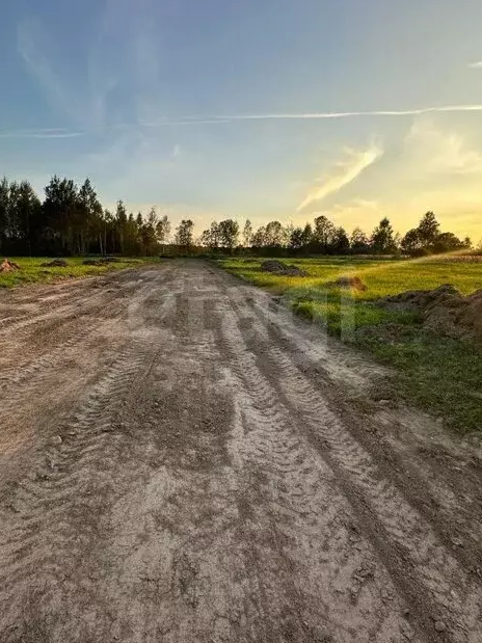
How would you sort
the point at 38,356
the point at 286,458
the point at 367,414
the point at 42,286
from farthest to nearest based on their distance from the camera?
the point at 42,286 > the point at 38,356 > the point at 367,414 > the point at 286,458

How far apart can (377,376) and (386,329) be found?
11.6 feet

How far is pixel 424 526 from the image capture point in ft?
10.9

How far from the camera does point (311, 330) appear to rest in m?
10.5

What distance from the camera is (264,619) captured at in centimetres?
246

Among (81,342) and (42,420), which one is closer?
(42,420)

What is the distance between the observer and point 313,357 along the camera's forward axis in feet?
26.6

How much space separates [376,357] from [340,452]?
418 centimetres

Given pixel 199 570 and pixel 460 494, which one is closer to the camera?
pixel 199 570

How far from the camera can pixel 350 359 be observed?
8.03m

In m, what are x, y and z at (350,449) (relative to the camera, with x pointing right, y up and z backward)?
(1.31, -1.53, -4.52)

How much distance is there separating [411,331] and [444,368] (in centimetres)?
286

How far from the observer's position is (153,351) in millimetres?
7990

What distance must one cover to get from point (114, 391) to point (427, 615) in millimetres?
4706

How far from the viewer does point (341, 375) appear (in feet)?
23.3

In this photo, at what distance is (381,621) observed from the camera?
8.12 feet

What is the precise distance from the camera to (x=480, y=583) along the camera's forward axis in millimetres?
2777

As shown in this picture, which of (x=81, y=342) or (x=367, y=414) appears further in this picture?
(x=81, y=342)

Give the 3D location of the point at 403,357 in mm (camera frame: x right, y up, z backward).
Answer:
(3458, -774, -8009)

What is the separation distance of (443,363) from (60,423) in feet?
22.9

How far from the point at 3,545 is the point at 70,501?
22.5 inches

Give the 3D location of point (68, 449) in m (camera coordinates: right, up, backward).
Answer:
(-1.93, -1.43, -4.26)

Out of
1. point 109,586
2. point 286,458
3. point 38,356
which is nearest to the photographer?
point 109,586
